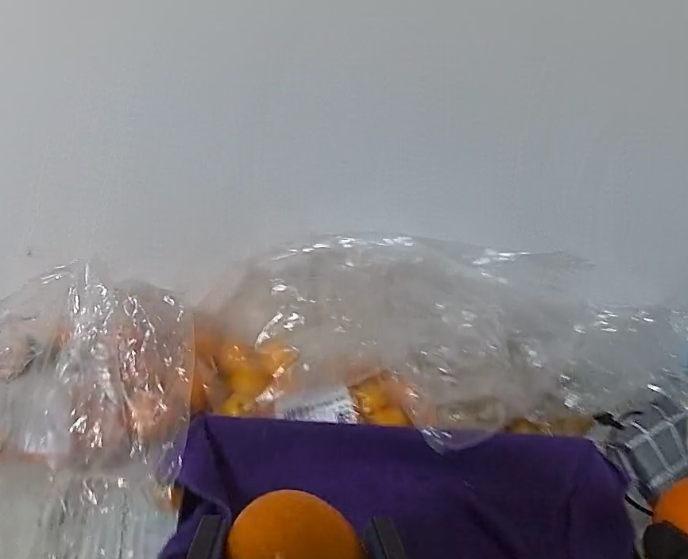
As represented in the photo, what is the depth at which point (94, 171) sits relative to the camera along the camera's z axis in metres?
0.33

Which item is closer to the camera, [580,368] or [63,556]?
[63,556]

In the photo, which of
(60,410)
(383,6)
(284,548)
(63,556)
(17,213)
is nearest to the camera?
(284,548)

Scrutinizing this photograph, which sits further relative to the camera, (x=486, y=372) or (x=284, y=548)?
(x=486, y=372)

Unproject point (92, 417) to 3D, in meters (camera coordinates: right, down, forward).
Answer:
(-0.167, 0.085, 0.284)

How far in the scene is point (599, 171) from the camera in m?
0.39

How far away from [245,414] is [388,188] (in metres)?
0.20

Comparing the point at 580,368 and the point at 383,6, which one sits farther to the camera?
the point at 580,368

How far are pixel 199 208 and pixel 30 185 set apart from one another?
14.0cm

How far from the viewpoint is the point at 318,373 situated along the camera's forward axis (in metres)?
0.36

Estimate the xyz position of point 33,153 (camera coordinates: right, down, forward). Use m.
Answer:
(-0.228, -0.111, 0.313)

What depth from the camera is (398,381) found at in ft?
1.21

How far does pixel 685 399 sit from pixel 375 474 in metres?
0.35

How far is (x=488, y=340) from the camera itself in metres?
0.39

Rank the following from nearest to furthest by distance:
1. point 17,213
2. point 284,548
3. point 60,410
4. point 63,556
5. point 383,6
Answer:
point 284,548, point 63,556, point 60,410, point 383,6, point 17,213

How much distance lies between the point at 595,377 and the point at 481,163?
192mm

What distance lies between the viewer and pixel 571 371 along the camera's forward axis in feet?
1.17

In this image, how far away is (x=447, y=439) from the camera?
1.096 feet

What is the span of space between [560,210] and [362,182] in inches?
7.12

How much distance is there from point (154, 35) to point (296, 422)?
0.29 metres

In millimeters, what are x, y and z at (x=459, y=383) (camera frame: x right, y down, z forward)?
(91, 78, 370)

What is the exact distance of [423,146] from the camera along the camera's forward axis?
366 millimetres

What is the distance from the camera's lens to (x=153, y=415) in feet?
0.98
